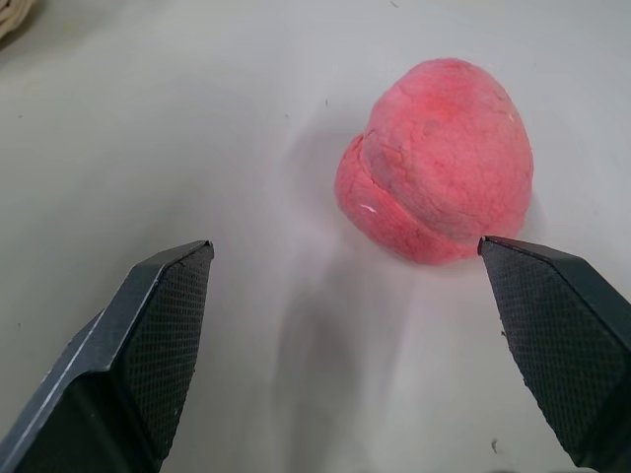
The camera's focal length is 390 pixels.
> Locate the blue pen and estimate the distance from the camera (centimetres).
Not in frame
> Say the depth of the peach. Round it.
12 cm
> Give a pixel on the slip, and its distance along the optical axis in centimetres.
Not in view
